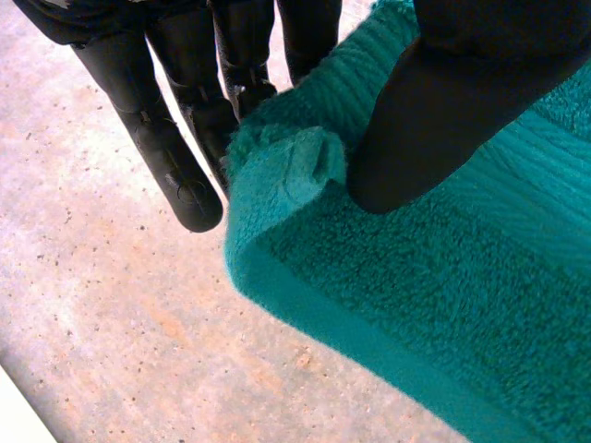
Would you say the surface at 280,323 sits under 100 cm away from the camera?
Yes.
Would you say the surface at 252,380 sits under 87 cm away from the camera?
Yes.
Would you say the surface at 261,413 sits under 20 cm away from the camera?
No.
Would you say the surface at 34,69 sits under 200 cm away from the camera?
Yes.
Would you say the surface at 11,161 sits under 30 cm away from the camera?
No.
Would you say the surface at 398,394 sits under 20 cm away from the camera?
No.
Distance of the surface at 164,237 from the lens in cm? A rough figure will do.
~58 cm.
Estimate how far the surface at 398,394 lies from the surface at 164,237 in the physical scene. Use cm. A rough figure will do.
~41 cm.
